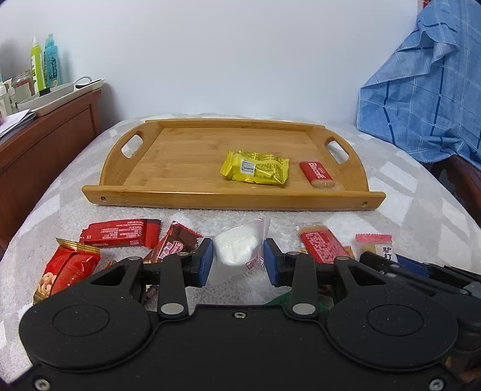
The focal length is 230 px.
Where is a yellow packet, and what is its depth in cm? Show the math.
Pixel: (243, 166)
Edge pixels: (223, 163), (287, 172)
Size in the image = √((287 − 223)² + (172 − 163)²) = 65 px
True size ≈ 8.5 cm
Distance from the camera = focal length × true size ÷ size in the image = 230 × 8.5 ÷ 65 = 30.1 cm
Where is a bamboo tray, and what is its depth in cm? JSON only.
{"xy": [174, 168], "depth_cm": 31.0}
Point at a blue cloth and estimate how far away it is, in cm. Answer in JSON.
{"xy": [421, 103], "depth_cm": 53.8}
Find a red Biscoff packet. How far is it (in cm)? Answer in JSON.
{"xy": [134, 231], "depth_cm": 20.4}
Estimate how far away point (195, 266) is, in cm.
10.1
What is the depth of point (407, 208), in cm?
27.3
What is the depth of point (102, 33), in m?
0.46
